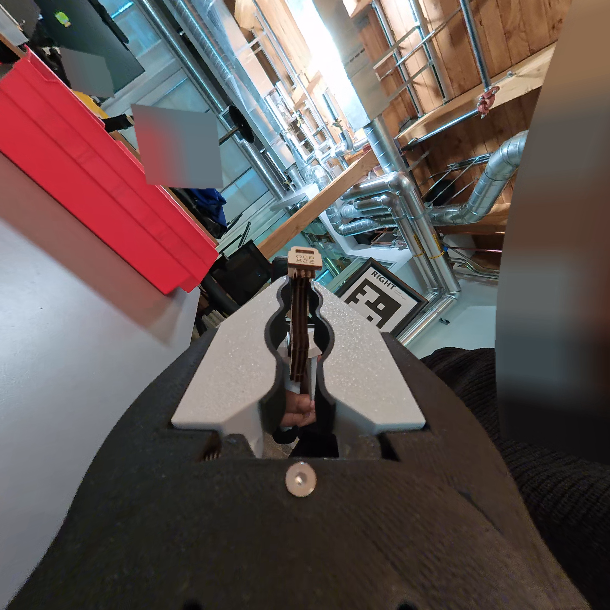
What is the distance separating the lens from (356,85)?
7.458 feet

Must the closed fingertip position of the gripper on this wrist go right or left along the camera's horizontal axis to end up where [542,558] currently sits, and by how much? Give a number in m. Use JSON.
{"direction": "right", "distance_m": 0.041}

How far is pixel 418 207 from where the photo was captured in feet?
8.347

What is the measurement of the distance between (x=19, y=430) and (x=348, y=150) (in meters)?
3.409

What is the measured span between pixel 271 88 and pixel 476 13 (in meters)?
3.017

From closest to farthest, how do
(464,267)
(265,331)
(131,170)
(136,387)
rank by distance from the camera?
(265,331) → (136,387) → (131,170) → (464,267)

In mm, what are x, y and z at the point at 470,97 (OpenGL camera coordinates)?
(1365, 1713, -2108)

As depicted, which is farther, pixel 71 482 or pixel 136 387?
pixel 136 387

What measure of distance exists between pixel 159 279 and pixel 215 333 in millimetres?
339

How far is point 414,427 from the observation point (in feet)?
0.209

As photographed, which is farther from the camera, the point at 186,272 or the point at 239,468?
the point at 186,272

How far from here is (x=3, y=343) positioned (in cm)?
13.2

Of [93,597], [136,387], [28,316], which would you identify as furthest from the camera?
[136,387]

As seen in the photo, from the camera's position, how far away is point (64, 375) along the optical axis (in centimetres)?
14.7

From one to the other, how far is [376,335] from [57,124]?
42.6cm

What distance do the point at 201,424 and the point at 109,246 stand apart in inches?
15.25

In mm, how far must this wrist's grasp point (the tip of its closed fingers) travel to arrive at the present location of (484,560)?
128

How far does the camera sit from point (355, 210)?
3.755 meters

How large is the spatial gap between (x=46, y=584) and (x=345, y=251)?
4.850m

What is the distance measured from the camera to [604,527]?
164mm

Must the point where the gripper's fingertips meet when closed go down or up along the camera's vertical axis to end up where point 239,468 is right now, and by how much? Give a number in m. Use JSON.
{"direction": "down", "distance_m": 0.047}

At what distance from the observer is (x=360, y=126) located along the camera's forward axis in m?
2.532

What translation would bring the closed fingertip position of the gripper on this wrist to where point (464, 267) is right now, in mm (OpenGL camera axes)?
(2142, 482, -3282)

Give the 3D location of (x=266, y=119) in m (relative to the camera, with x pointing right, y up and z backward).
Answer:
(-0.706, 3.420, -4.721)

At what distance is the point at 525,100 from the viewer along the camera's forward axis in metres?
2.105

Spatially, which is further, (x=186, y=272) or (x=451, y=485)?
(x=186, y=272)

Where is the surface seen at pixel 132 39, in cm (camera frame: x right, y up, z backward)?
(-334.3, 515.4, -496.3)
